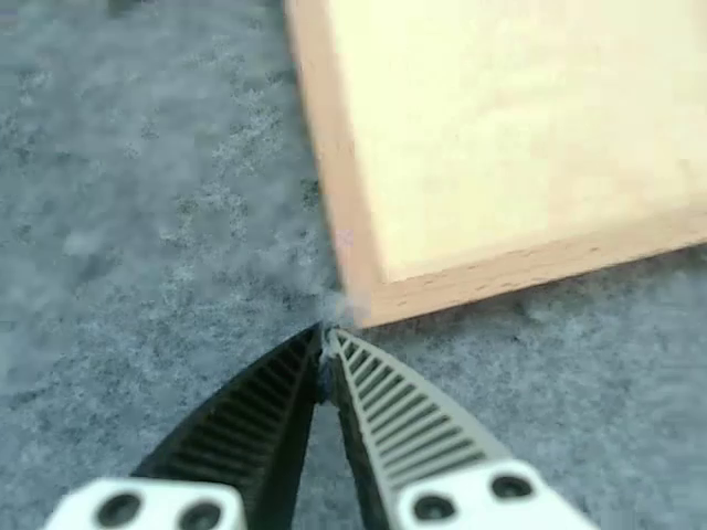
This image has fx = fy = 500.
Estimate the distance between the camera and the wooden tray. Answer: The wooden tray lies at roughly 13.0 centimeters from the camera.
